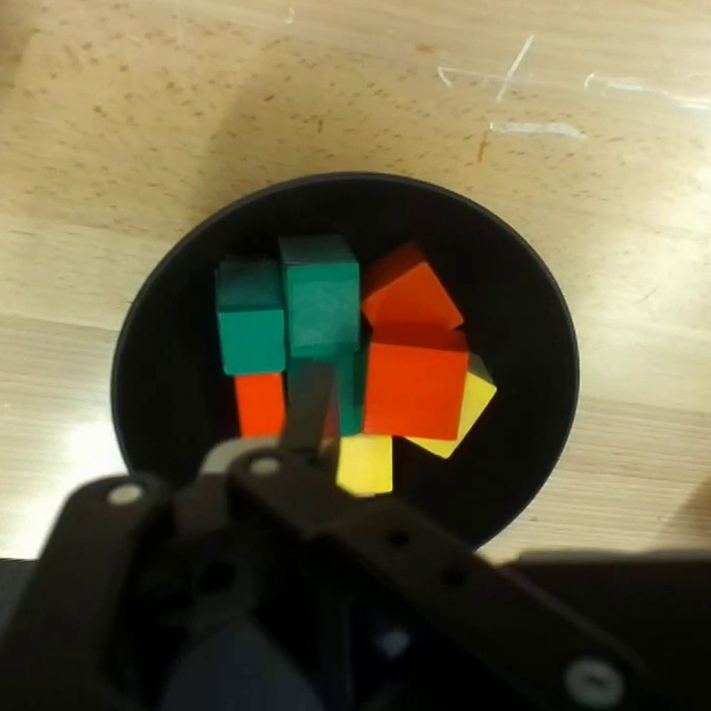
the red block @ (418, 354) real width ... 3.7cm
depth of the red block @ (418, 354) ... 27.2cm
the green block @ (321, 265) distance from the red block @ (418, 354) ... 4.8cm
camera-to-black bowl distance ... 30.9cm
